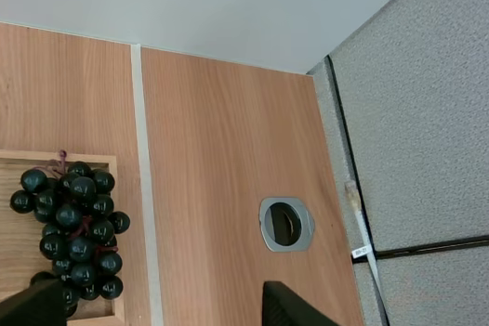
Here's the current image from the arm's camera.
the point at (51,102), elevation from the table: 0 mm
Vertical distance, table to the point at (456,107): 177 mm
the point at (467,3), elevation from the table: 216 mm
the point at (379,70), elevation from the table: 111 mm
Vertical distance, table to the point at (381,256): 44 mm
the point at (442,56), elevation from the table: 180 mm
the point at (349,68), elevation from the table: 71 mm
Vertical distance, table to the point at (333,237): 0 mm
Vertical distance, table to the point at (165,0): 76 mm
